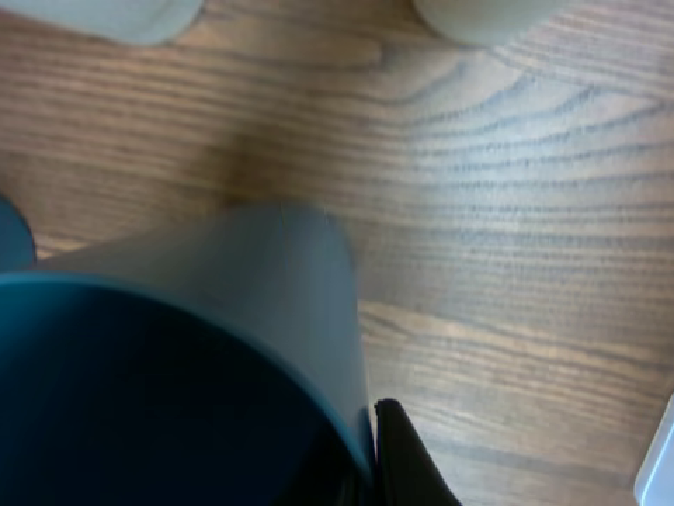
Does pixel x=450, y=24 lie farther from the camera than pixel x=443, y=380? nope
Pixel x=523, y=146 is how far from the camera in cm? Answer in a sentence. I'd estimate 20.9 centimetres.
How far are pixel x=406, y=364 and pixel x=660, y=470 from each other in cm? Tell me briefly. Roughly 15.2 centimetres in a straight line.
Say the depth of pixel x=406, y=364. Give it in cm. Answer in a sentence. It's roughly 23.7 centimetres from the lens.
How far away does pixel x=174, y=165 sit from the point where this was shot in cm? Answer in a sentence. It's about 22.9 centimetres away.
